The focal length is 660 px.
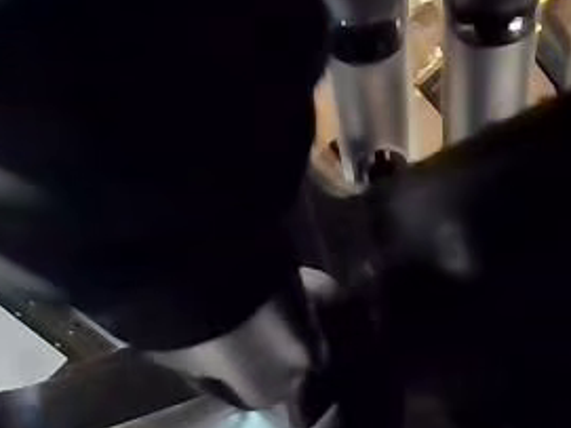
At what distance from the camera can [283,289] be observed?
0.084 m

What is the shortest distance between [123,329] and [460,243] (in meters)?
0.050

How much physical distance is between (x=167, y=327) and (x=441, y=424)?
2.04 inches

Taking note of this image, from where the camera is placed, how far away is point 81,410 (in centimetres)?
15.8

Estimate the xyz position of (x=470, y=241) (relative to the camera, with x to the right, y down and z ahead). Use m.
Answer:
(0.028, 0.004, 0.098)

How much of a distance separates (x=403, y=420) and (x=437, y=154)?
43 mm

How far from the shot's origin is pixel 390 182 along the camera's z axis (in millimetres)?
106

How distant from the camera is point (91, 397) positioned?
0.158 m

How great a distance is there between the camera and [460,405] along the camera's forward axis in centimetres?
10.5

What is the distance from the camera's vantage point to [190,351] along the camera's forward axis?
0.273 ft

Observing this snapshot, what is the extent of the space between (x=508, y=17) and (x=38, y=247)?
7.3 cm

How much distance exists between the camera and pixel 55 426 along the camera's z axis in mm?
157

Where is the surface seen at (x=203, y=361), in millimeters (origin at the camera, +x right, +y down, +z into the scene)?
(-11, 19, 86)

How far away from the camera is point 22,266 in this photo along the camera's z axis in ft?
0.242

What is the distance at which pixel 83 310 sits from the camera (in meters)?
0.077

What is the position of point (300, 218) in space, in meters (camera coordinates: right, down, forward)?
(0.002, 0.001, 0.103)

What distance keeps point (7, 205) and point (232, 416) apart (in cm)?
6.9
